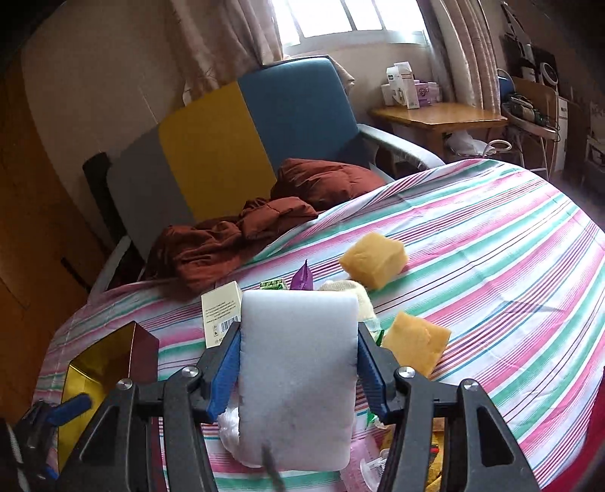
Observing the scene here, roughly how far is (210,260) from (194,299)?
0.239ft

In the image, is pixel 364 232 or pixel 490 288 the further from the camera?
pixel 364 232

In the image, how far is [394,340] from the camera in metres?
0.190

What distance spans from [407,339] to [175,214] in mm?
991

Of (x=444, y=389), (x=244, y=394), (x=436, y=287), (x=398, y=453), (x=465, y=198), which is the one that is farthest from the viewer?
(x=465, y=198)

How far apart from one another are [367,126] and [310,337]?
3.197 feet

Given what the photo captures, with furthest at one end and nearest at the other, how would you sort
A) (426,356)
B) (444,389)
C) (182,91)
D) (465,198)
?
1. (182,91)
2. (465,198)
3. (426,356)
4. (444,389)

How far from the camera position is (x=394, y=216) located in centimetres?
35.9

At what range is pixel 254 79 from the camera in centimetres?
68.0

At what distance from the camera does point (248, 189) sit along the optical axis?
2.887 feet

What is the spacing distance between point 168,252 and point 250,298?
13.93 inches

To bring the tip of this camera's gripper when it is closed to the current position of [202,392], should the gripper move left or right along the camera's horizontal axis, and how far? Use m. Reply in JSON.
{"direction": "left", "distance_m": 0.035}

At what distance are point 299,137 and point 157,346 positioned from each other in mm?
828

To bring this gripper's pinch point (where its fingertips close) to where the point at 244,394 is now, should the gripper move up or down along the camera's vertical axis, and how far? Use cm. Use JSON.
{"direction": "down", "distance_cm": 2.4}

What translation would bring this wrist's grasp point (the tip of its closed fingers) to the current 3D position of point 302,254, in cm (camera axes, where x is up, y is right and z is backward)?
(5.2, 0.4, -23.1)

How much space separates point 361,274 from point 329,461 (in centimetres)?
21.2

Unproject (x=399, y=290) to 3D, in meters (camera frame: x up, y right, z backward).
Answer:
(-0.031, 0.120, -0.260)

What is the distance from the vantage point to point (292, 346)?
10.0 centimetres

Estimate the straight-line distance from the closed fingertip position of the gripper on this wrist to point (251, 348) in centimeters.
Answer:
3.7

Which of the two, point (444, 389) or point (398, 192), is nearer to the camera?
point (444, 389)

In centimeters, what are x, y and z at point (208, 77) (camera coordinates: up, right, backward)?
(83.2, -40.1, -73.0)

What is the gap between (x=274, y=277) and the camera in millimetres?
341

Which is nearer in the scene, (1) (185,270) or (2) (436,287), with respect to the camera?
(2) (436,287)

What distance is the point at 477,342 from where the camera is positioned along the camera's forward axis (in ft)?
0.584

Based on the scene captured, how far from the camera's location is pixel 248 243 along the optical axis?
390 millimetres

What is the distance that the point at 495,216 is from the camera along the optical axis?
0.282 metres

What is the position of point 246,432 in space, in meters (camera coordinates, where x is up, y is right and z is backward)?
(-0.079, -0.025, -0.087)
